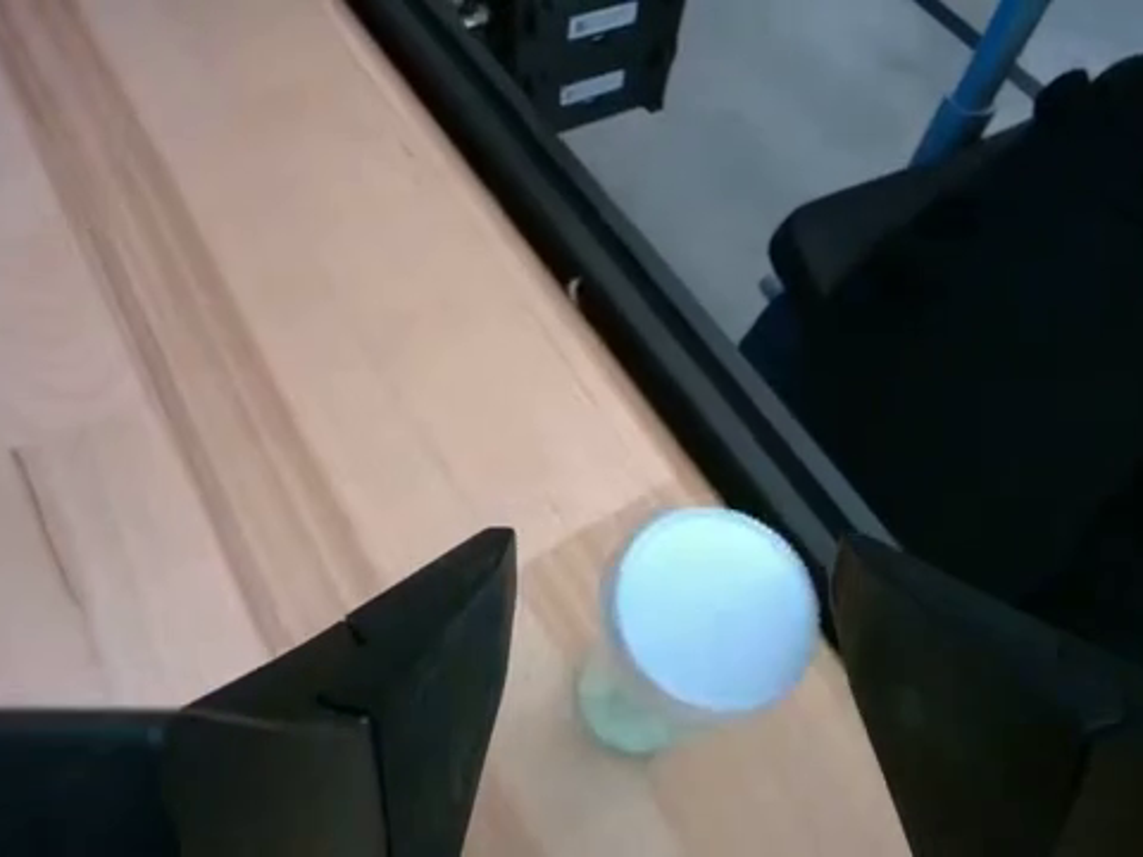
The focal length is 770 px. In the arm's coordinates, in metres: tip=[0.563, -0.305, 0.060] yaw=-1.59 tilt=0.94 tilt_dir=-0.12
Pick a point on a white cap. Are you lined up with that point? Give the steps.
White cap: pixel (713, 598)
Where the gripper would land, going straight down: (677, 571)
Offset right in the picture ≈ 0.002 m
Offset up in the picture ≈ -0.008 m
Picture right, in the arm's axes = (cos(yaw), sin(yaw)) = (cos(-1.59), sin(-1.59)) = (-0.019, -1.000)
Picture up, in the arm's axes = (-sin(yaw), cos(yaw)) = (1.000, -0.019)
Move = offset right * picture right + offset up * picture up = 0.002 * (-0.019, -1.000) + (-0.008) * (1.000, -0.019) = (-0.008, -0.002) m
Target = tip + move = (0.563, -0.305) + (-0.008, -0.002) = (0.555, -0.307) m
Distance to move = sqrt((-0.008)^2 + (-0.002)^2) = 0.008 m
Lined up (within 0.02 m)? 0.008 < 0.02, so yes
